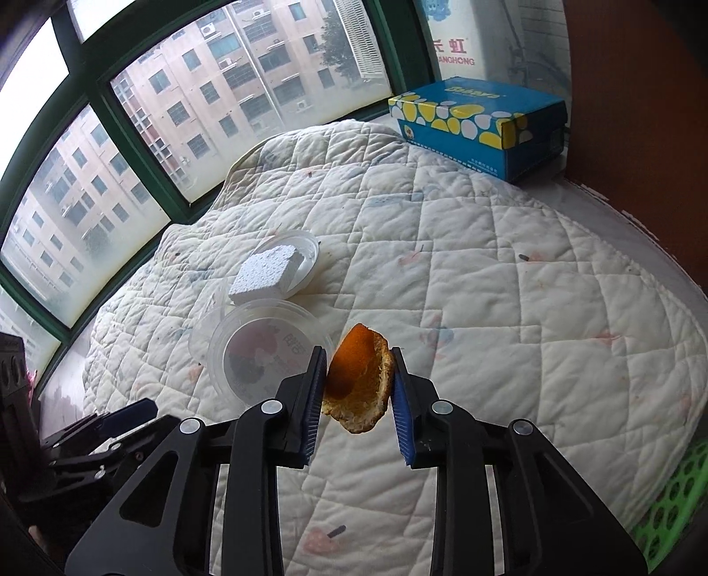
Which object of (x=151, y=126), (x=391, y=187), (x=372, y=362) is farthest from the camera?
(x=151, y=126)

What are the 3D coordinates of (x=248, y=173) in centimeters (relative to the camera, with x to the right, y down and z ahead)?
(-20.7, -21.7, 46.6)

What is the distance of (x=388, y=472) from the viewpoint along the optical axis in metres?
0.15

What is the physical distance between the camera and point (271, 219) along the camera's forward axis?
37.4 cm

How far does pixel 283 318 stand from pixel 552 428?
0.22m

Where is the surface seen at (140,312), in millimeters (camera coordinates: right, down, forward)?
(-377, 45, 366)

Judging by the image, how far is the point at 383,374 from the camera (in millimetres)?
106

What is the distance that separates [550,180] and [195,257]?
0.52 m

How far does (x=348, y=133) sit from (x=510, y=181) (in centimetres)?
28.5

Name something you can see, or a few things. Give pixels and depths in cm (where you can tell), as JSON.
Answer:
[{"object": "green perforated basket", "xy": [663, 510]}, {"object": "quilt", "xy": [508, 310], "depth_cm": 18.4}]

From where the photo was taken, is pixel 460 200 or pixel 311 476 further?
pixel 460 200

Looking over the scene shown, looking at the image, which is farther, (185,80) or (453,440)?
(185,80)

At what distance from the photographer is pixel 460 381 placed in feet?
0.55

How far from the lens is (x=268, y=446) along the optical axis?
6.3 centimetres

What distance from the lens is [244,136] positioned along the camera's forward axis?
0.49m

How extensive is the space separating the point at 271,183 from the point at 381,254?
29.4 centimetres

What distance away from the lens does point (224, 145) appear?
1.597ft

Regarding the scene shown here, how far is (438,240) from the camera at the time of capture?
0.812 ft
